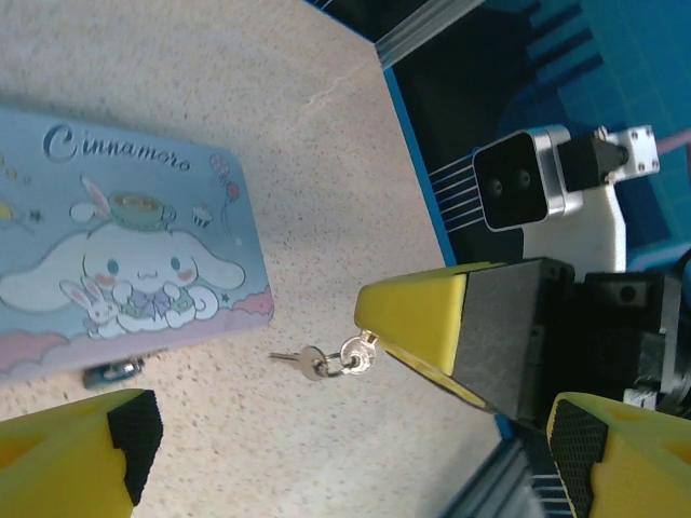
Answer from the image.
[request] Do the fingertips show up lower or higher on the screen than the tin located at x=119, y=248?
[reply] lower
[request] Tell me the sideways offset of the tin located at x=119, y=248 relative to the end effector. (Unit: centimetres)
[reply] 12.3 centimetres to the left
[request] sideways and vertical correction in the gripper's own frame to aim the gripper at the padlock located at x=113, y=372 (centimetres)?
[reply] 13.5 centimetres to the left, then 9.2 centimetres down
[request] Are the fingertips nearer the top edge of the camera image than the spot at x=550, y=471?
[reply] yes
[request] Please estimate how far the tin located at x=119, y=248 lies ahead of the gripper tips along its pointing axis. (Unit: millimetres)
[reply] about 129 millimetres
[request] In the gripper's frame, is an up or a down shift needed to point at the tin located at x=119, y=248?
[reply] down
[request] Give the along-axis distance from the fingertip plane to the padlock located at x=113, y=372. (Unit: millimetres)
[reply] about 111 millimetres
